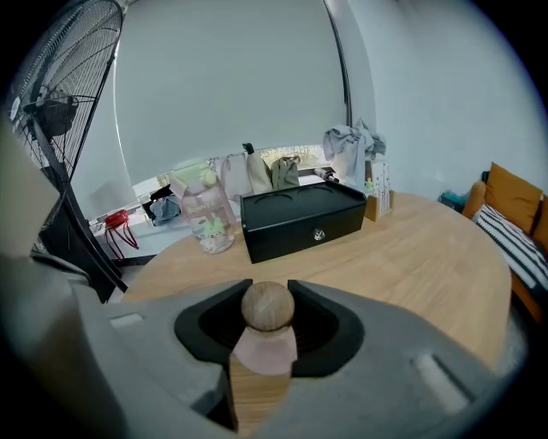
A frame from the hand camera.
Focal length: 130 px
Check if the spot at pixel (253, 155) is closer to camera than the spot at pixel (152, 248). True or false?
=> true
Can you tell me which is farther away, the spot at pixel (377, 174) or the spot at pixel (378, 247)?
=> spot at pixel (377, 174)
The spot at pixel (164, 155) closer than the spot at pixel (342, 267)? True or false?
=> false
